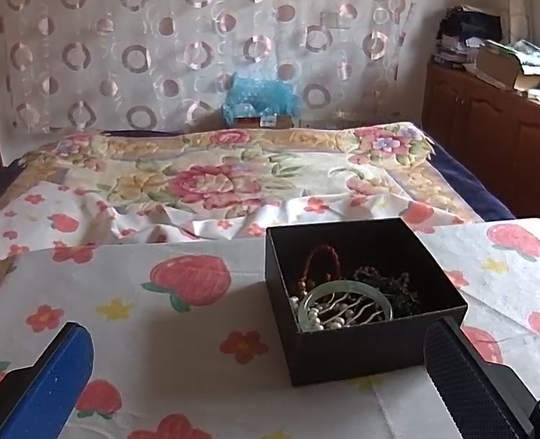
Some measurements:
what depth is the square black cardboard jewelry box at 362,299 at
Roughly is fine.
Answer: 33 centimetres.
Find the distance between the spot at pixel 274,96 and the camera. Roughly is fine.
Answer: 209 centimetres.
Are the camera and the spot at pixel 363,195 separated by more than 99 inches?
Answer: Nope.
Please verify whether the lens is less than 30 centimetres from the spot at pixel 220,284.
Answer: Nope.
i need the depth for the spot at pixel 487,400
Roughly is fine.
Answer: 7 centimetres.
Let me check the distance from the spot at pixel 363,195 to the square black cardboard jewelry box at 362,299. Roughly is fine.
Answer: 79 centimetres.
